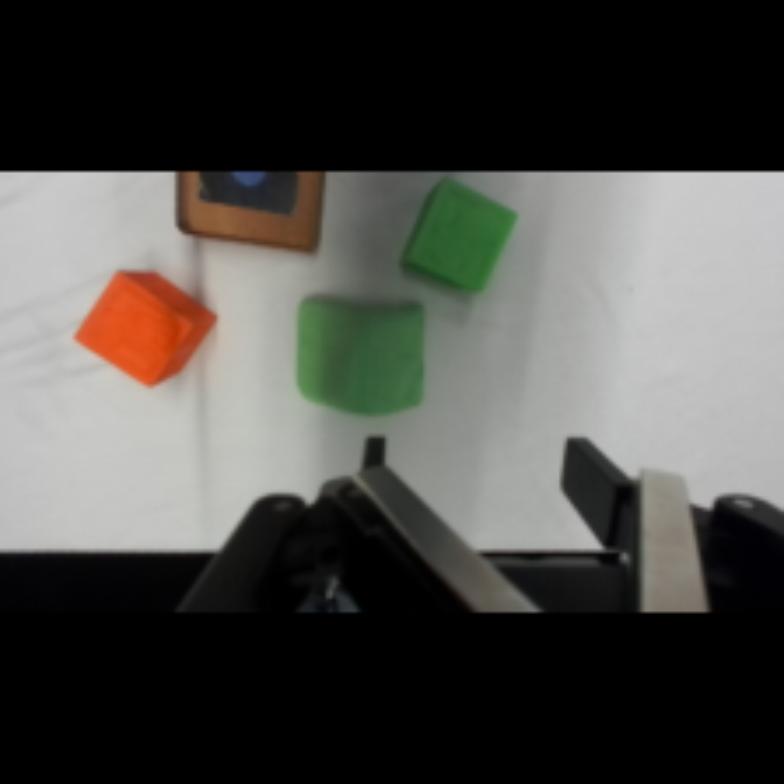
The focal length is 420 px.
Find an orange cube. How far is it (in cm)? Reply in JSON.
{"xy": [141, 323], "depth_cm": 27.4}
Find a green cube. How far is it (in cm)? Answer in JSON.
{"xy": [460, 236], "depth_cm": 27.7}
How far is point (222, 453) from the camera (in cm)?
35.2
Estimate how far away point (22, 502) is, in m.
0.344
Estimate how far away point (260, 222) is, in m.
0.275
